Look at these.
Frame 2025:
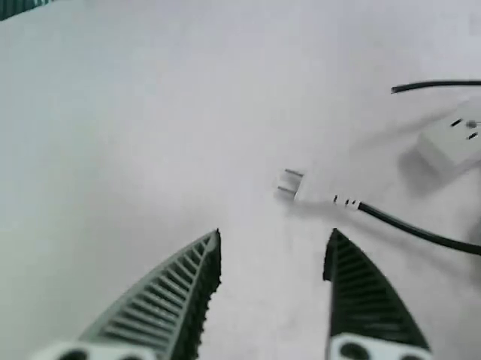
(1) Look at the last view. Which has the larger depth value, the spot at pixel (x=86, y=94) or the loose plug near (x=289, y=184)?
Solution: the spot at pixel (x=86, y=94)
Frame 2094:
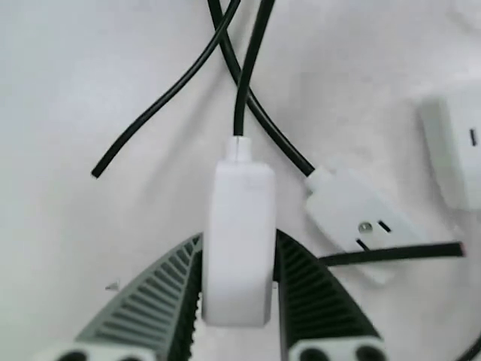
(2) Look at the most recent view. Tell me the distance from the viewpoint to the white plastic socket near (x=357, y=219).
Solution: ~12.2 cm
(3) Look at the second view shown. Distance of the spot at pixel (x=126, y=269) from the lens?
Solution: ~16.2 cm
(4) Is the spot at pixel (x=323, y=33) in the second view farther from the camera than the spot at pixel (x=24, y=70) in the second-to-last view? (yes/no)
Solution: no
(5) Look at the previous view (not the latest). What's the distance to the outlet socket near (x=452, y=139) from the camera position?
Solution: ~18.7 cm
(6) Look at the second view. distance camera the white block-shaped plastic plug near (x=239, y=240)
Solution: ~10.2 cm
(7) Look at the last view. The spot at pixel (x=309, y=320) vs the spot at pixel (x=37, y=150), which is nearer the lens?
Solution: the spot at pixel (x=309, y=320)
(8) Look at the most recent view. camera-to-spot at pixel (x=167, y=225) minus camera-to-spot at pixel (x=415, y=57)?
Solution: ~3.2 cm
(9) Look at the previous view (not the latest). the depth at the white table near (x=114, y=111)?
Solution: ~23.0 cm
